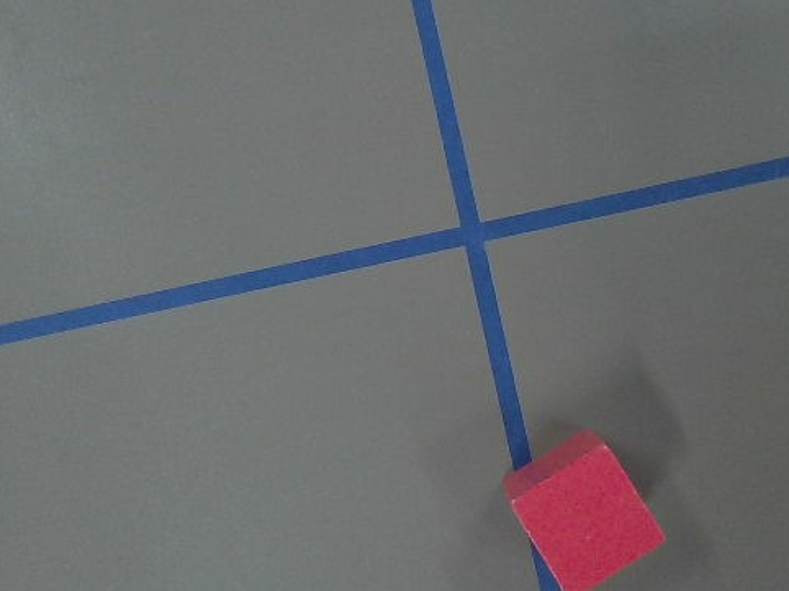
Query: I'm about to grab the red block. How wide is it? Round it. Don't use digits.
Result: five centimetres
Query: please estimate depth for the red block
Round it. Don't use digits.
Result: thirty-four centimetres
